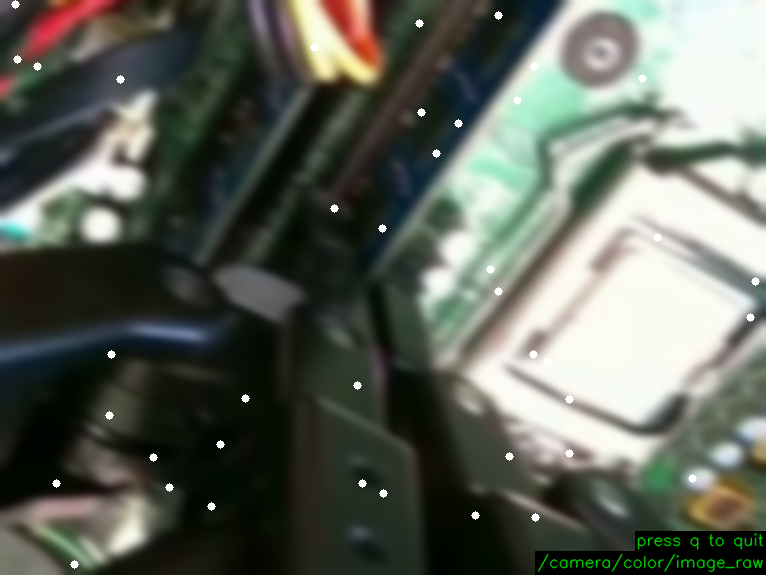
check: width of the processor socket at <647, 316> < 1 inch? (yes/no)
No
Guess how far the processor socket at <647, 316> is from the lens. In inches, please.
7.0
